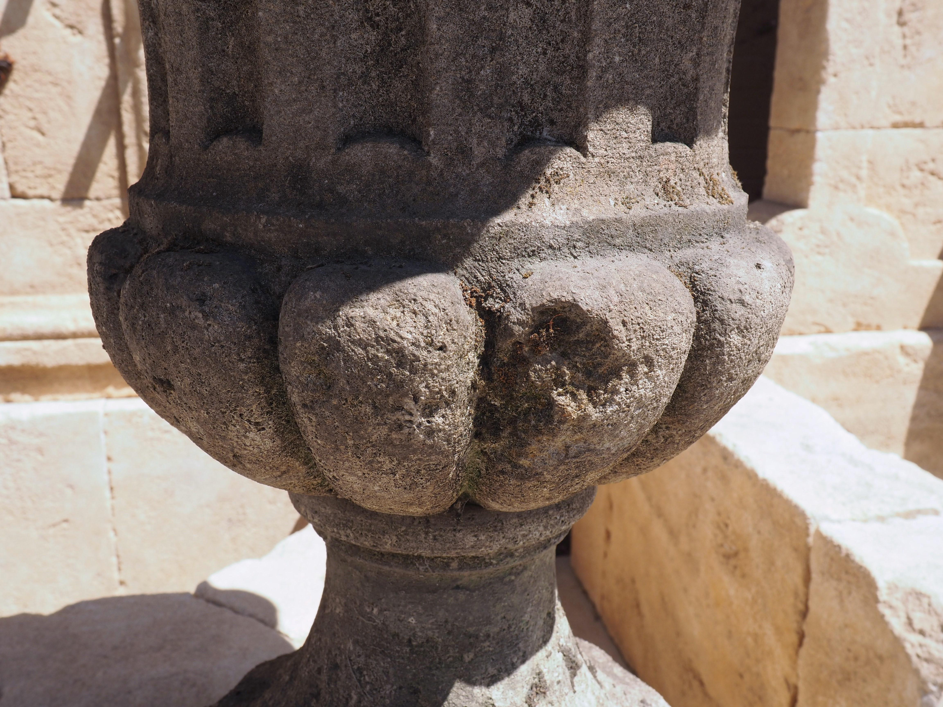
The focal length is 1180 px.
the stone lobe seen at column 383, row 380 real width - 11.1 cm.
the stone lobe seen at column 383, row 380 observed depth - 68.3 cm.
